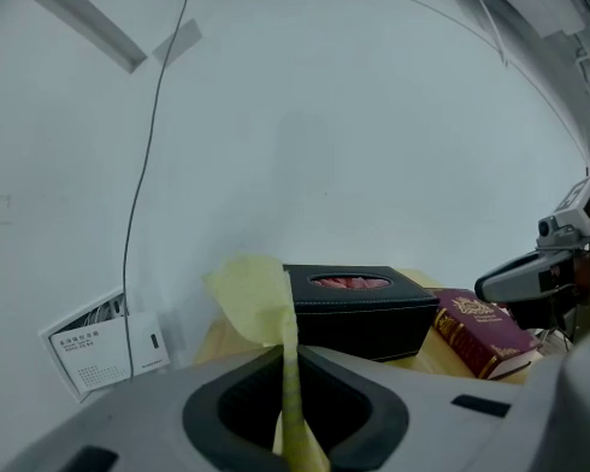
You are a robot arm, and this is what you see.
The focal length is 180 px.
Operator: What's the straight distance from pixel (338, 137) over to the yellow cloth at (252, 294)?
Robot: They're about 57.9 cm apart.
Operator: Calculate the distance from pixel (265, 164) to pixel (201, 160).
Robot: 20.5 cm
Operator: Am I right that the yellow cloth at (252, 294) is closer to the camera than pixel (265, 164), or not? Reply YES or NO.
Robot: YES.
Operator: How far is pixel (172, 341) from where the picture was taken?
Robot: About 58.6 cm.
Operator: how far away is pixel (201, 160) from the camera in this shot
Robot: I'd say 52.4 cm.
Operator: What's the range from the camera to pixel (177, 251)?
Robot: About 55.2 cm from the camera.
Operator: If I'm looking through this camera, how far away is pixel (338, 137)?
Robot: Approximately 54.2 cm.
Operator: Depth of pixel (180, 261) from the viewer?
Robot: It's roughly 55.7 cm from the lens.
